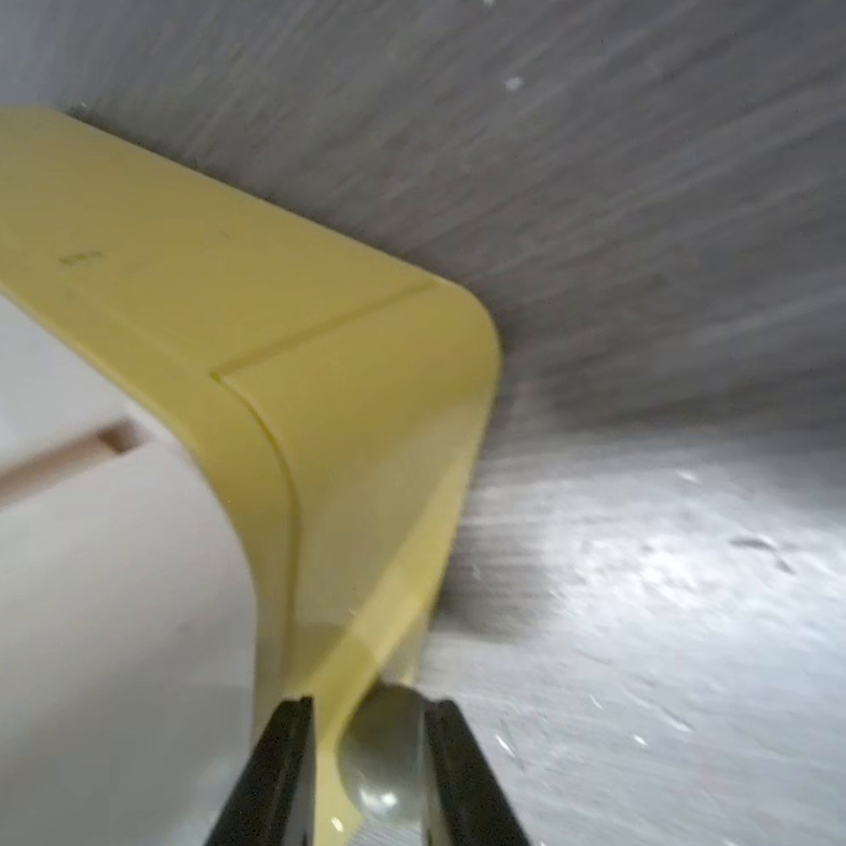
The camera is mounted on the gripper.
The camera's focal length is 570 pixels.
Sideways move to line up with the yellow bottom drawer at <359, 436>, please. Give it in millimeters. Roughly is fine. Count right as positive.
-4

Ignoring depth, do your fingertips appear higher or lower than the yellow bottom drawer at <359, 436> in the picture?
lower

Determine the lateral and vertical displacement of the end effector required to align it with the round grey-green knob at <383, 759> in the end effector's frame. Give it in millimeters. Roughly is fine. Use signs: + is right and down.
(0, 33)

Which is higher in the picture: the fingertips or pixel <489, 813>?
the fingertips

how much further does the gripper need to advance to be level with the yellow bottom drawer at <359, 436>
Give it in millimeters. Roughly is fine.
16

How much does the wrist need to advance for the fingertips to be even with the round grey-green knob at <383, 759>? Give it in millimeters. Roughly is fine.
16

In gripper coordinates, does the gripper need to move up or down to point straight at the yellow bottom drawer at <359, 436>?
up

